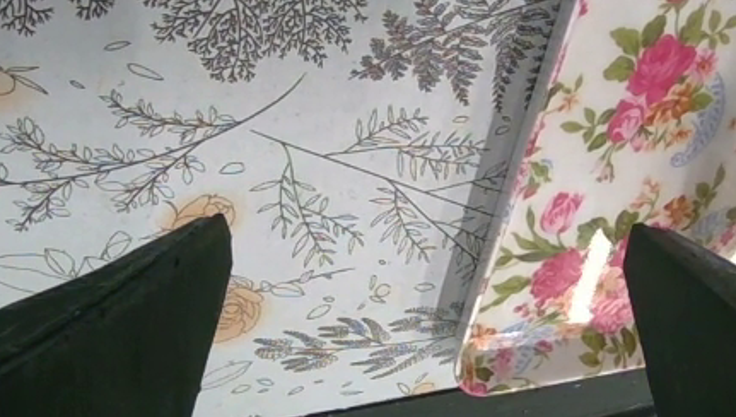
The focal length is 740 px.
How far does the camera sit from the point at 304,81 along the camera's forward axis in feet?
0.674

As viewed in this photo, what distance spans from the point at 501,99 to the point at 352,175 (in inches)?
2.08

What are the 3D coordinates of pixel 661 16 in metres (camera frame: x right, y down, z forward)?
(0.094, -0.062, 0.224)

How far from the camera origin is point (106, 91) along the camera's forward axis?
19.1 cm

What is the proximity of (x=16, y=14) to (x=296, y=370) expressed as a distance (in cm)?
15.8

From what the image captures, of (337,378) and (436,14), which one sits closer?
(436,14)

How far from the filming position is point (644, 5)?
220mm

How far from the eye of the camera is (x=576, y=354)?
1.031 ft

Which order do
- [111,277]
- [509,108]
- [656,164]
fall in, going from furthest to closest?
[656,164]
[509,108]
[111,277]

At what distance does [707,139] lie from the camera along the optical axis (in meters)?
0.266

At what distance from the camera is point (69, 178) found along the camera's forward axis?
203mm

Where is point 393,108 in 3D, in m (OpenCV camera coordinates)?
(0.008, -0.030, 0.220)

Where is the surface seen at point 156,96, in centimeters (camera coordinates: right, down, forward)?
(-5.5, -3.0, 19.6)

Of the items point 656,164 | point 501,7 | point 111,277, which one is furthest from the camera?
point 656,164

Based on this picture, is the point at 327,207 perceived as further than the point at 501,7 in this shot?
Yes

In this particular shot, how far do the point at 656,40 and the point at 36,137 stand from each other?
186 mm

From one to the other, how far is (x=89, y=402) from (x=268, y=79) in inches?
4.72

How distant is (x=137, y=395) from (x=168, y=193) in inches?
4.34

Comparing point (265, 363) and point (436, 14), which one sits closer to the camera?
point (436, 14)

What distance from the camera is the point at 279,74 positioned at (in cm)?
20.2

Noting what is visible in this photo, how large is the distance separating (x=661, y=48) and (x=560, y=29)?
1.83 inches

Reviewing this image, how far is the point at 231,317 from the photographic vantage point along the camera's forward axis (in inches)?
9.92

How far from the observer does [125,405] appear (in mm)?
109
